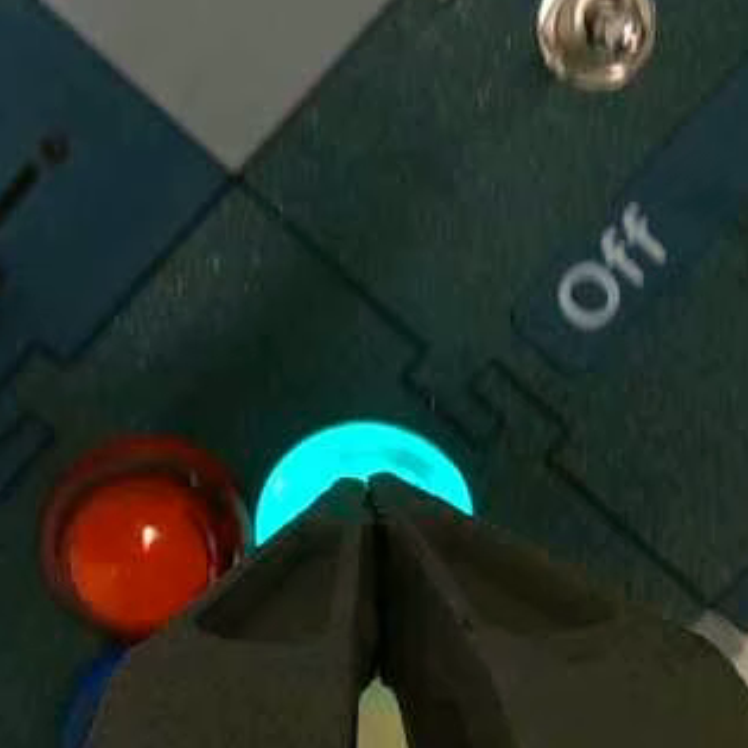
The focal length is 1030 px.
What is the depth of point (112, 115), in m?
0.144
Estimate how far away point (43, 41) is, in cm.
14.2
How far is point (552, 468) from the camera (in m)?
0.156
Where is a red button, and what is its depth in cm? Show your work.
Location: (143, 518)
Edge pixels: (67, 601), (209, 458)
Size in pixels = √((209 − 67)² + (601 − 458)²) = 202 px
Actual size ≈ 2.9 cm
Depth = focal length × actual size ÷ size in pixels = 1030 × 2.9 ÷ 202 = 14.8 cm
